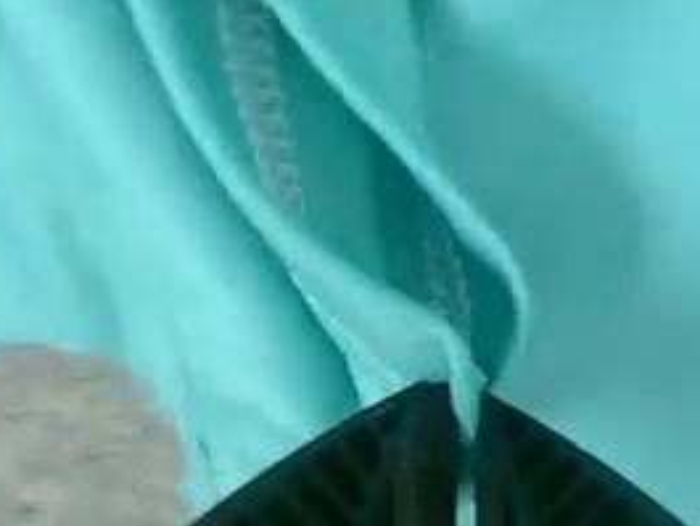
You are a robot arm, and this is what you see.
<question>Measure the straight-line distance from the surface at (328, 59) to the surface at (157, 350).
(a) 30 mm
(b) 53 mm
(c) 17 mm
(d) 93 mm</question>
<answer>(b) 53 mm</answer>
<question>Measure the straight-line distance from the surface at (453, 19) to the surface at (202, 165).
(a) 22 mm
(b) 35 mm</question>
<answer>(b) 35 mm</answer>
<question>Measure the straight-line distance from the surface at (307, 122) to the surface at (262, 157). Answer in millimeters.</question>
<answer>7 mm</answer>
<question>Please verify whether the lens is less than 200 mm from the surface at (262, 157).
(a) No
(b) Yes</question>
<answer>(b) Yes</answer>
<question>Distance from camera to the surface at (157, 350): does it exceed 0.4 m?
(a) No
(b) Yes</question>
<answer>(a) No</answer>
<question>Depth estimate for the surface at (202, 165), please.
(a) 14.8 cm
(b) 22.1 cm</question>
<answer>(a) 14.8 cm</answer>
